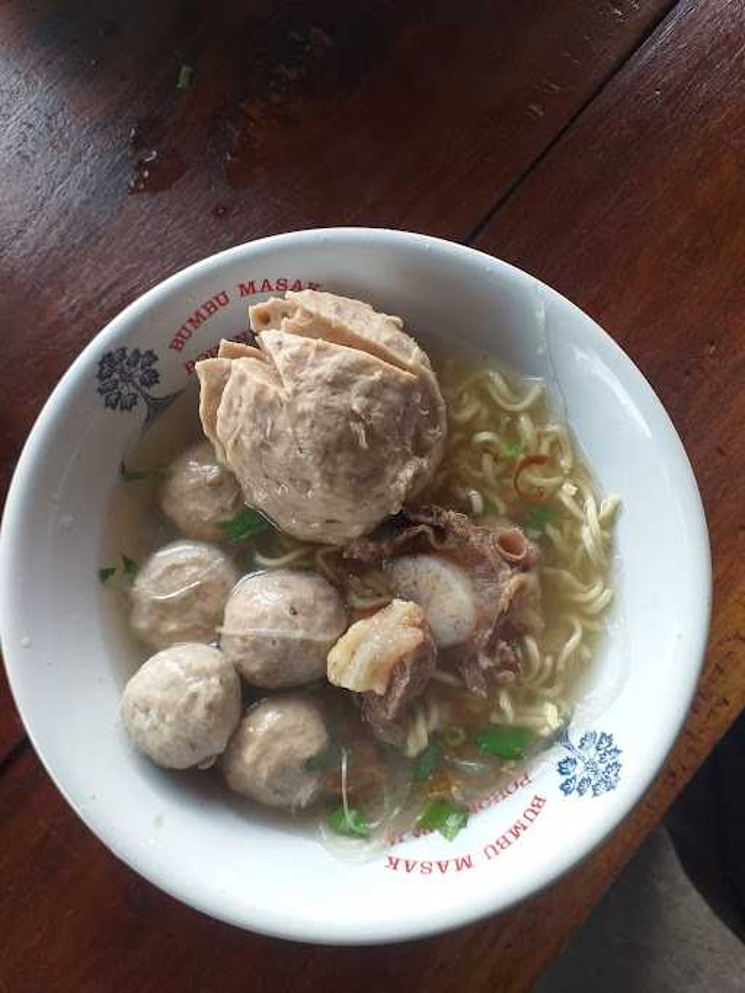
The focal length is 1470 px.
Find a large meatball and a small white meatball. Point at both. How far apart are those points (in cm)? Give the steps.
Large meatball: at (325, 415), depth ≈ 36.2 cm
Small white meatball: at (182, 705), depth ≈ 37.1 cm
Offset across the image ≈ 8.2 cm
Depth offset = 37.1 - 36.2 = 0.9 cm
Straight-line distance = sqrt(offset across the image^2 + depth offset^2) = sqrt(8.2^2 + 0.9^2) = 8.2 cm
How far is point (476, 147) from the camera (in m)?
0.436
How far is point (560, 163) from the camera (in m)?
0.436
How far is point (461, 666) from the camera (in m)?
0.403
